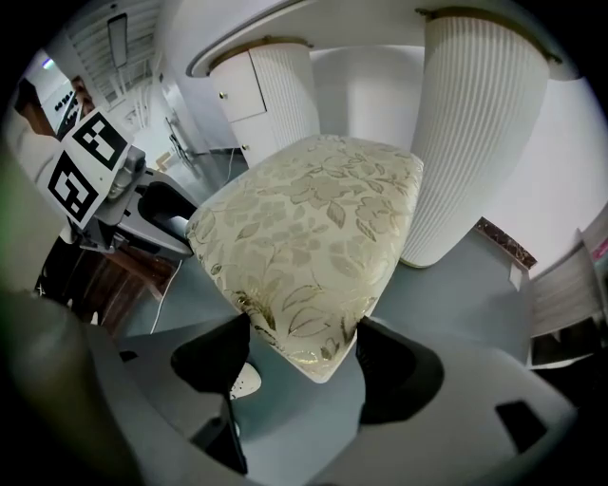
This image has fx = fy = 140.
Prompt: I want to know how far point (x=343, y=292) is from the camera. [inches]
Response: 3.0 in.

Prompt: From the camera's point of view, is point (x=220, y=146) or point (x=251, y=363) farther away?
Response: Point (x=220, y=146).

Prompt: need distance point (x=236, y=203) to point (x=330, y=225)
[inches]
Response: 3.5 in.

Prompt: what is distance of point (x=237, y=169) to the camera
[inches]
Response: 48.4 in.

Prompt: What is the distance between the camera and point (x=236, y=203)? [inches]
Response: 4.9 in.

